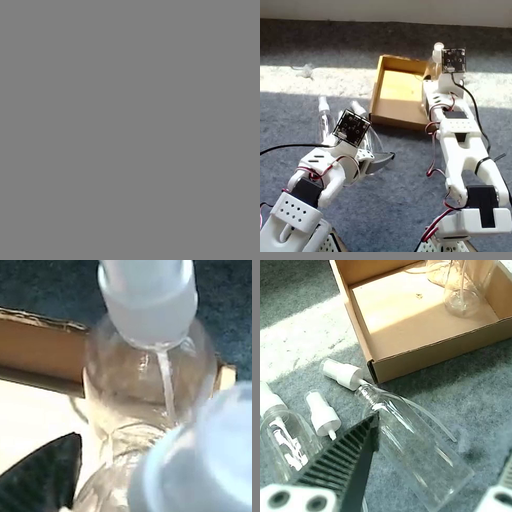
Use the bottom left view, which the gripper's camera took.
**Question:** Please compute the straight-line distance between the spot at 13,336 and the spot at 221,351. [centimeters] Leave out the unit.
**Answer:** 10.8

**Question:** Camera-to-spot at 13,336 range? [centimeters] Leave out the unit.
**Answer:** 21.3

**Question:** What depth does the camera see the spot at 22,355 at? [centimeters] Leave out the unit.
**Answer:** 22.3

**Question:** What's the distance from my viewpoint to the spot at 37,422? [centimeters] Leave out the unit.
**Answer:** 22.0

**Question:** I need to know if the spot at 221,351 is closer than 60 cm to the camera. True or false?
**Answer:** true

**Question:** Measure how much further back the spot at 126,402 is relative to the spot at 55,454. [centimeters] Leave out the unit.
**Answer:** 2.7

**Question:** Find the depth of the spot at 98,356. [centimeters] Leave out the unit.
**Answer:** 13.8

